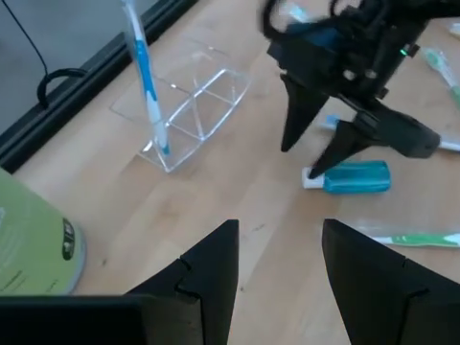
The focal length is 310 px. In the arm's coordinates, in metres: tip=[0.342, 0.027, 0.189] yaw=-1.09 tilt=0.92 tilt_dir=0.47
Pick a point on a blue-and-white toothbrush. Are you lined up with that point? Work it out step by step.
Blue-and-white toothbrush: pixel (143, 61)
Where the gripper would land, going straight down: (260, 316)
Error right in the picture ≈ -0.115 m
Error up in the picture ≈ 0.216 m
Picture right, in the arm's axes = (cos(yaw), sin(yaw)) = (cos(-1.09), sin(-1.09)) = (0.462, -0.887)
Picture up, in the arm's axes = (-sin(yaw), cos(yaw)) = (0.887, 0.462)
Move = error right × picture right + error up × picture up = -0.115 × (0.462, -0.887) + 0.216 × (0.887, 0.462) = (0.138, 0.202) m
Target = tip + move = (0.342, 0.027) + (0.138, 0.202) = (0.480, 0.229) m
Length of the move = √(0.138² + 0.202²) = 0.245 m
Lined up (within 0.02 m)? 0.245 ≥ 0.02, so no
